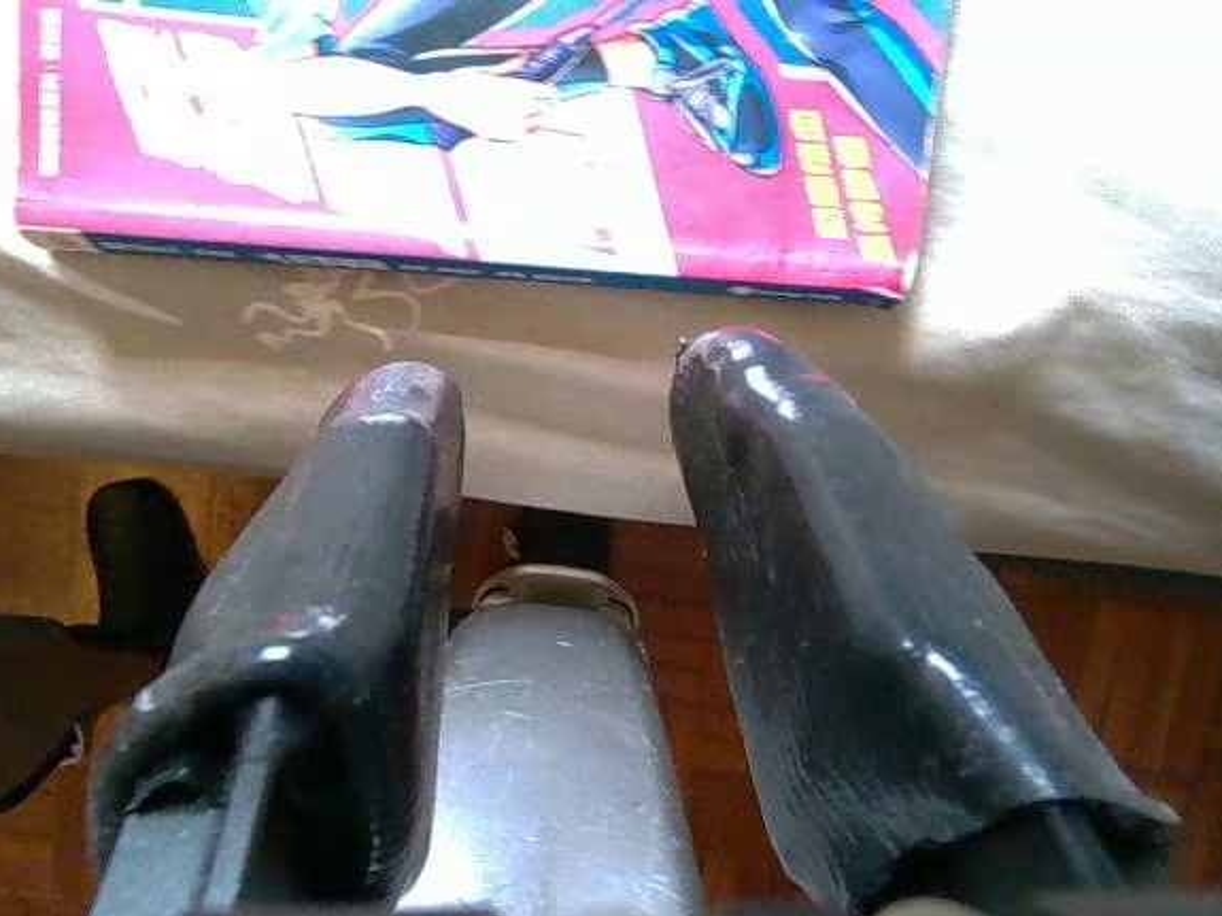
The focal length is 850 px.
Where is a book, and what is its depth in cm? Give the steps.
Position in the image: (734, 147)
Edge pixels: (22, 151), (929, 151)
Size in pixels = 929 - 22 = 907 px
True size ~ 21.0 cm
Distance from the camera = focal length * true size / size in pixels = 850 * 21.0 / 907 = 19.7 cm
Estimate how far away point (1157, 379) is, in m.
0.201
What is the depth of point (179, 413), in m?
0.238
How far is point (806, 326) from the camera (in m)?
0.200
